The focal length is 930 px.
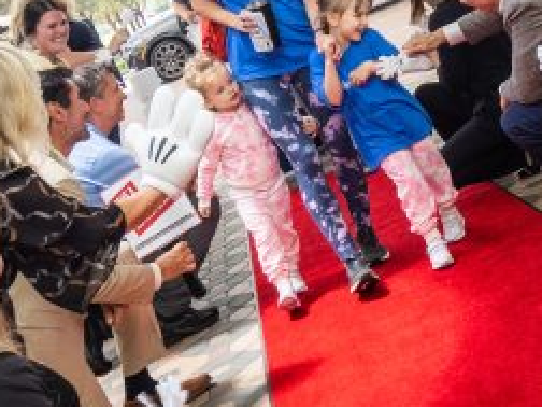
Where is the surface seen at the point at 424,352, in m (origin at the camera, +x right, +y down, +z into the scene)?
(0.52, 0.50, 3.18)

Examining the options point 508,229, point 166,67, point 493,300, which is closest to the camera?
point 493,300

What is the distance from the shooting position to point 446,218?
405 cm

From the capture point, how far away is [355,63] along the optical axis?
3950mm

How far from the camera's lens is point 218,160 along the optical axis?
164 inches

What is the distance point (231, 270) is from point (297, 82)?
5.16 ft

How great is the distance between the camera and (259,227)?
4.11 m

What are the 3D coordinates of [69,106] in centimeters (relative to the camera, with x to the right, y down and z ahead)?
(-75, -36, 344)

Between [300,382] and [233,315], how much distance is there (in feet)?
3.80

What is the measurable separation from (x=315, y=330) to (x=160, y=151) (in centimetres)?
109

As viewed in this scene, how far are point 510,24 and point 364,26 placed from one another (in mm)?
713

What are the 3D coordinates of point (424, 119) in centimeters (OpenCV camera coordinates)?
(65, -36, 393)

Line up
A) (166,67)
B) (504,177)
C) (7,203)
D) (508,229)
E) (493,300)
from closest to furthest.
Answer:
(7,203)
(493,300)
(508,229)
(504,177)
(166,67)

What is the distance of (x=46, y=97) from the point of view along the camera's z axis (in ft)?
11.0

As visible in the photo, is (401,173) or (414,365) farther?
(401,173)

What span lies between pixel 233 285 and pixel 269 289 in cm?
36

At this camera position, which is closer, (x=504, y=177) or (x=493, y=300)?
(x=493, y=300)

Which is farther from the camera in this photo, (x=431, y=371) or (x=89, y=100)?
(x=89, y=100)

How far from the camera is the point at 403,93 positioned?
3.93 meters

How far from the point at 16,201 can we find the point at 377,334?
144cm

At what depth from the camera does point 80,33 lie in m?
5.02

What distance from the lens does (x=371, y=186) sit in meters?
5.58

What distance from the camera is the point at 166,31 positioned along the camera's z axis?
13.4 meters
